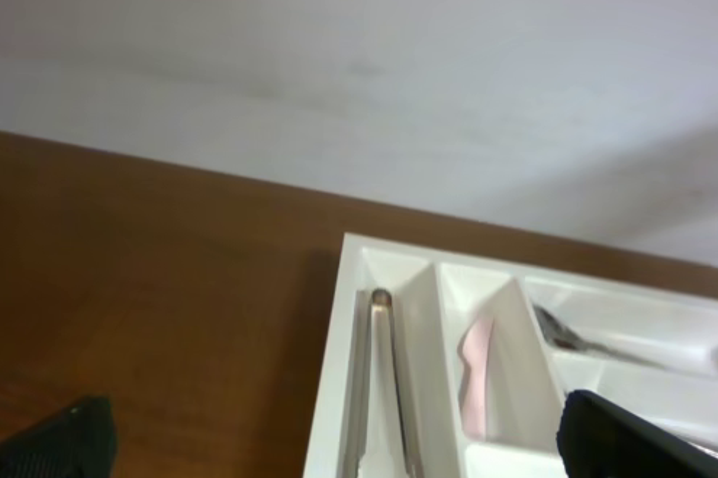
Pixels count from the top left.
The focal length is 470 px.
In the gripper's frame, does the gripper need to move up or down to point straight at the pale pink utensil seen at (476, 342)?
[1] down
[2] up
1
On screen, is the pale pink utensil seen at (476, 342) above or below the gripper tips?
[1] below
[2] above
2
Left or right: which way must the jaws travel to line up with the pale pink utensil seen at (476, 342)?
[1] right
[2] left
1
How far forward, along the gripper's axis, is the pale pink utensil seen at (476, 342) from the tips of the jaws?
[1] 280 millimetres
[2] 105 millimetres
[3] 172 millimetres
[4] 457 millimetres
1
